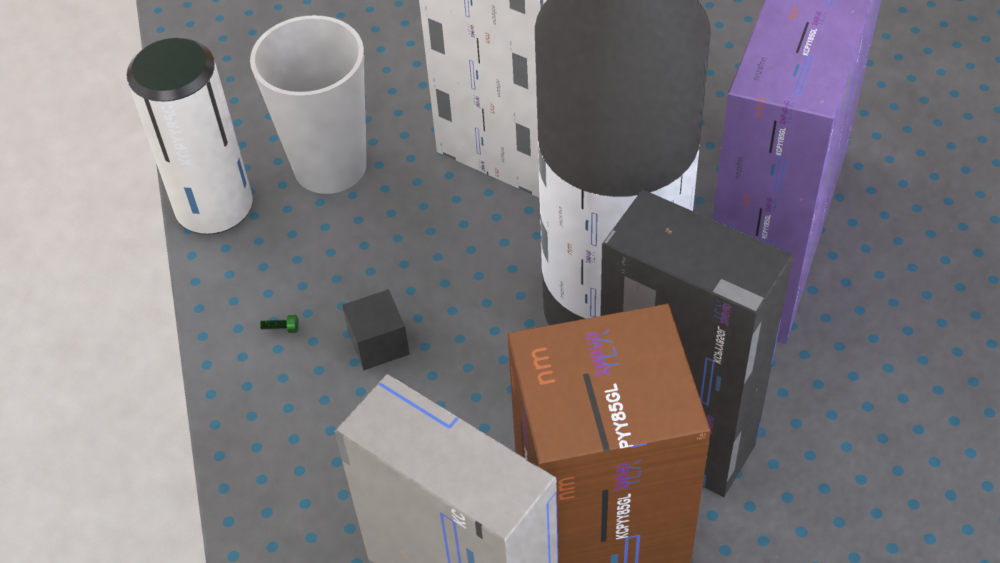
Input: Need the camera-distance difference: the can located at (191,133) minus point (756,248). I need it in cm. Number only.
Output: 17.6
Input: Of the box located at (708,310) and the cup located at (321,115), which sits deeper in the scene?
Output: cup
Input: Depth check: is point (321,191) in front of point (735,425) from the camera's point of view? Yes or no?
Output: No
Input: Given 76cm, is point (425,73) nearer the camera than that? Yes or no?
Output: No
Input: Where along the depth axis is point (484,129), counting from the camera (cm)? Number only.
Output: 92.3
Input: Checking: how far is point (783,84) from my camera right now (cm)? Number only.
Output: 72.1
Input: I'd like the distance from the camera to point (714,395). I need it in cm. Number only.
Output: 73.2
Input: Give an estimate of the distance between the can located at (191,133) and the cup located at (321,115). I need it in cm. Number only.
Output: 8.2
